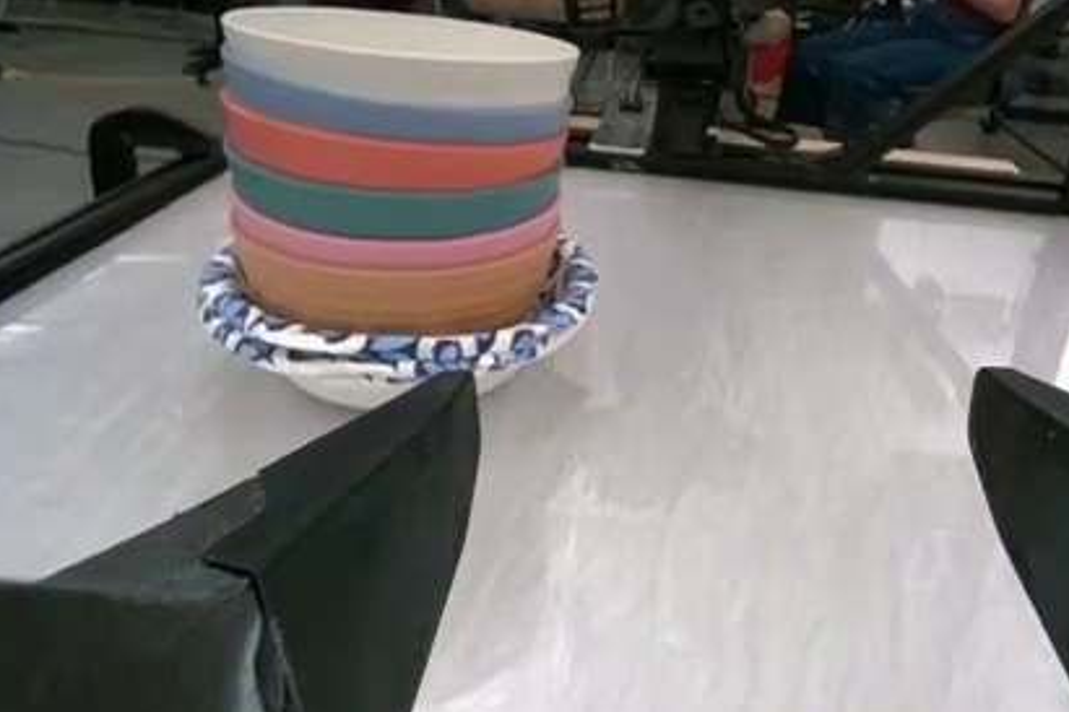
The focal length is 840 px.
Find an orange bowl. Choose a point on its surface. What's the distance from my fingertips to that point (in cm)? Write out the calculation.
Where the fingertips would meet: pixel (724, 411), depth ≈ 11.0 cm
Orange bowl: pixel (474, 297), depth ≈ 39.1 cm
Forward = object depth - fingertip depth = 39.1 - 11.0 = 28.1 cm
Right of the fingertips ≈ -9.0 cm
Down from the fingertips ≈ -0.4 cm
Straight-line distance = √(forward² + right² + down²) = √(28.1² + (-9.0)² + (-0.4)²) = 29.5 cm
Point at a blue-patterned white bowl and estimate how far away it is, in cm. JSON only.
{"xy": [355, 370], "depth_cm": 36.3}
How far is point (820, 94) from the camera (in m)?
2.406
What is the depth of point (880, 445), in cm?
41.5
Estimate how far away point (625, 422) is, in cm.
41.4
